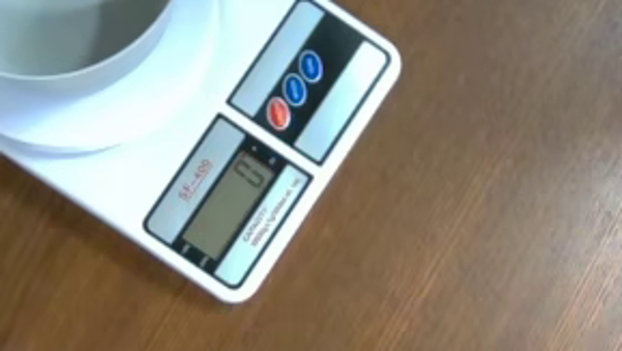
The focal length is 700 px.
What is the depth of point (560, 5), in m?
0.362
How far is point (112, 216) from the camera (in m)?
0.332
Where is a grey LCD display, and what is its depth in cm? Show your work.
Location: (237, 192)
Opposite edges: (199, 248), (257, 162)
Apparent size = √((257 − 199)² + (248 − 162)²) = 104 px
True size ≈ 5.0 cm
Distance from the camera = focal length × true size ÷ apparent size = 700 × 5.0 ÷ 104 = 33.7 cm
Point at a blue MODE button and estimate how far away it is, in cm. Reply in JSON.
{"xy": [308, 63], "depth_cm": 34.3}
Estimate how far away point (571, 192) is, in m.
0.346
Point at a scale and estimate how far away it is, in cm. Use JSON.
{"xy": [199, 151], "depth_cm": 33.6}
